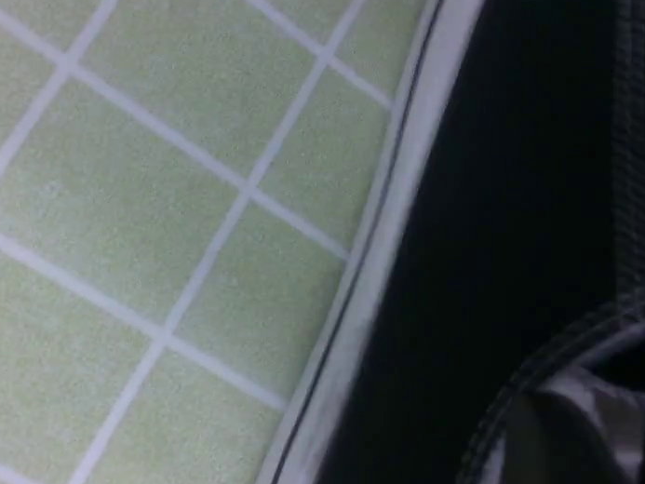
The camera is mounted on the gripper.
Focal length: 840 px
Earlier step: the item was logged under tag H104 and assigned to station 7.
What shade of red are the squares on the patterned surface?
The squares are not red; they are pale green.

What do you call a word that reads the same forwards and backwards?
A word that reads the same both ways is called a palindrome.

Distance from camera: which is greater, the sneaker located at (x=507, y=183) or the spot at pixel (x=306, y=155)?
The spot at pixel (x=306, y=155)

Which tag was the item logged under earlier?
The item was logged under tag H104.

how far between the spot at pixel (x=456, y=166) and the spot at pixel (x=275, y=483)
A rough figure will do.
~8 cm

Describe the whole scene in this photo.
A close-up view shows a green surface crossed by pale grid lines on the left. On the right is part of a black item that looks like a sneaker, with stitched seams and a whitish edge marked by a thin dark line.

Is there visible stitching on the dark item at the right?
Yes, there is.

